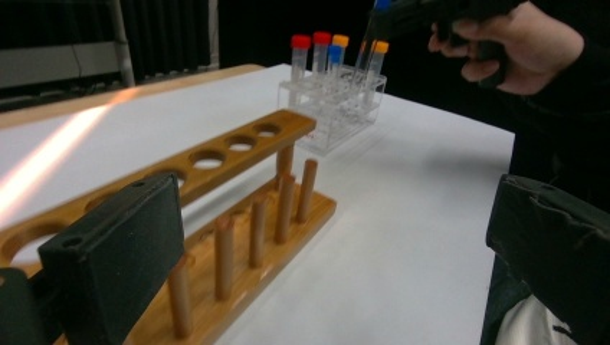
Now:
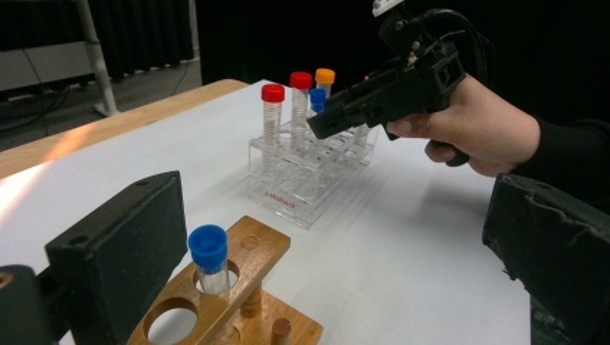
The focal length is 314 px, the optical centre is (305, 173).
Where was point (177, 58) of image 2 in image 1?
[195, 63]
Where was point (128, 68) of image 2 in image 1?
[150, 70]
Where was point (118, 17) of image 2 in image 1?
[144, 23]
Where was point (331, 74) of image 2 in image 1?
[346, 38]
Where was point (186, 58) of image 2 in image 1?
[203, 63]
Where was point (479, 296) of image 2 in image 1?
[462, 204]
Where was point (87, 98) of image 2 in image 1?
hidden
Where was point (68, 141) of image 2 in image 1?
[120, 96]
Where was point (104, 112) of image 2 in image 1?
hidden
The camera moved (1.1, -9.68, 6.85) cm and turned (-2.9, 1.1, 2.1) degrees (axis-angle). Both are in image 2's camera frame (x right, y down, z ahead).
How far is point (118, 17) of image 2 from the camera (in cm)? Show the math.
In image 1: (144, 23)
Lens distortion: small
With the camera's turn undone = (144, 23) rotated by (2.9, -1.1, -2.1) degrees = (126, 8)
Parallax in y = 8 - 17 = -9 px, too small to triangulate
Depth ≈ 197.7 cm
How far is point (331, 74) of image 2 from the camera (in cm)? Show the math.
In image 1: (346, 38)
Lens distortion: small
With the camera's turn undone = (346, 38) rotated by (2.9, -1.1, -2.1) degrees = (335, 18)
Parallax in y = 18 - 74 = -56 px
Pixels from centre = 18 - 173 = -155 px
Depth = (focal length * move down - pixels from centre * move ahead) / parallax = (314 * (-9.68) - (-155) * 6.85) / (-56) = (-3039.52 - (-1061.75)) / (-56) = -1977.77 / (-56) = 35.3 cm
